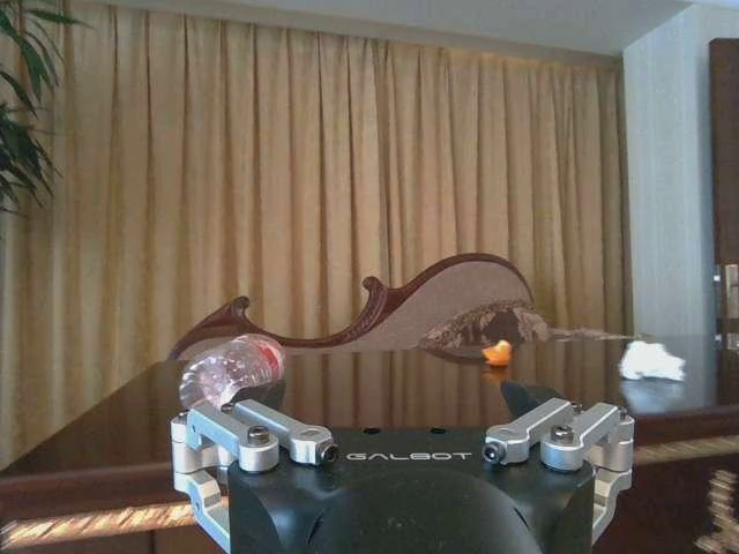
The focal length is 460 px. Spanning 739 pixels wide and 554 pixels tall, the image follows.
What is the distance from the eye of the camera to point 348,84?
8.233 feet

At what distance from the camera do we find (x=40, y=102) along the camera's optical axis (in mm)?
2061

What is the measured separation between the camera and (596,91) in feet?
9.769

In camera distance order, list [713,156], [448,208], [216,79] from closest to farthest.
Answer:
[713,156] → [216,79] → [448,208]

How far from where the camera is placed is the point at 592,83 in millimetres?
2981

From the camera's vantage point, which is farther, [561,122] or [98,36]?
[561,122]

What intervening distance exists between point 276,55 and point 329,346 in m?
1.608

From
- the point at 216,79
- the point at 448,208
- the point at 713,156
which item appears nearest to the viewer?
the point at 713,156

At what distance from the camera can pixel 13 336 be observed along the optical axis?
205.5 centimetres

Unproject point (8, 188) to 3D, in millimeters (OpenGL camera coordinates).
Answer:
(-1451, 377, -1805)

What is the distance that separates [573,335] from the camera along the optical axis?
180.3 cm

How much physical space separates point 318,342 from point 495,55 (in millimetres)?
2128

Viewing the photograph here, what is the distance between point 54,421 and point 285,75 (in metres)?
2.058

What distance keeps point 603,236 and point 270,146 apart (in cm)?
215.5

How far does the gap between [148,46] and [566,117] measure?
8.118 feet

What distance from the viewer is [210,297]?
7.587 feet

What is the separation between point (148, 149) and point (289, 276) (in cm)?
93.9

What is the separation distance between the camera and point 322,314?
2.459 metres

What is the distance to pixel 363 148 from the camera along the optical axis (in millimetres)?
2509

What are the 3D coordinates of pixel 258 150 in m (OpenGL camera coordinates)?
(-0.597, 0.699, -2.396)

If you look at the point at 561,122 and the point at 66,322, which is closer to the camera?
the point at 66,322

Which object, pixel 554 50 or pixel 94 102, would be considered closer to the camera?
pixel 94 102

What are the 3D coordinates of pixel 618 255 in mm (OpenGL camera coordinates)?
(1617, 178, -2958)
